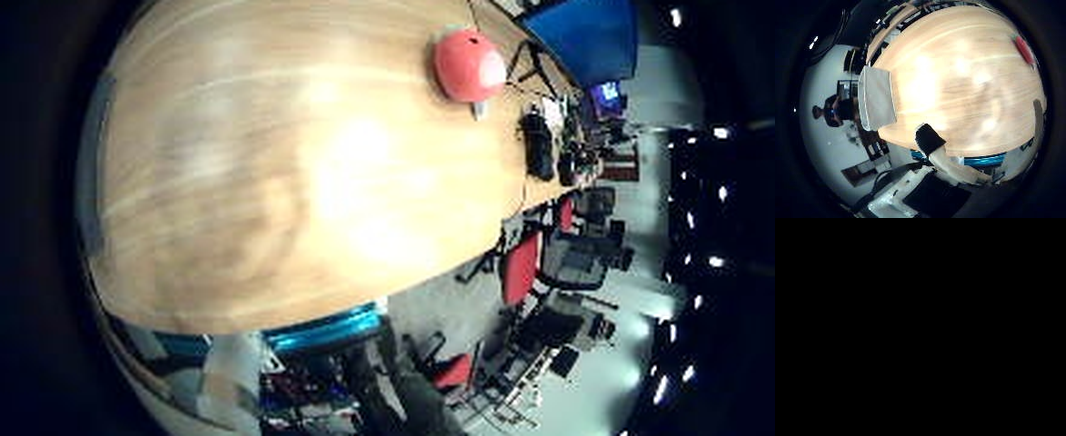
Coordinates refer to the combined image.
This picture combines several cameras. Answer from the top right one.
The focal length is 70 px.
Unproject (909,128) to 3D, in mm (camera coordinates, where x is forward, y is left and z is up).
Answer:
(327, 52, -105)

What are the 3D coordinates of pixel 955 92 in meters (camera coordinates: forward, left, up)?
(0.199, -0.109, 0.045)

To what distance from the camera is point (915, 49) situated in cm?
26.0

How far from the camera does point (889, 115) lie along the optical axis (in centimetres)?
34.1

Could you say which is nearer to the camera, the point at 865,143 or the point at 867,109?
the point at 867,109

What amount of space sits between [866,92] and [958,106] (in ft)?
1.23

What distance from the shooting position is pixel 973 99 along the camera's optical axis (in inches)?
6.68

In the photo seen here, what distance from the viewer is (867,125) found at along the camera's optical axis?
398 millimetres

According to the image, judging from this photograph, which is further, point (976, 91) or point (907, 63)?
point (907, 63)

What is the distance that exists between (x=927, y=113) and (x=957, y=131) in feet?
0.42

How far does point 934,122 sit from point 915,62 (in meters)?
0.27

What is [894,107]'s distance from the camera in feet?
1.24

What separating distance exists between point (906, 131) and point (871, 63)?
7.915ft

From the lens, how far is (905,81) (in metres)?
0.31

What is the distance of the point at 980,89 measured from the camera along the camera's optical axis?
0.15 metres

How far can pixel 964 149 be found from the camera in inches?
7.57

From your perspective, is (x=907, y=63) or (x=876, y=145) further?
(x=876, y=145)

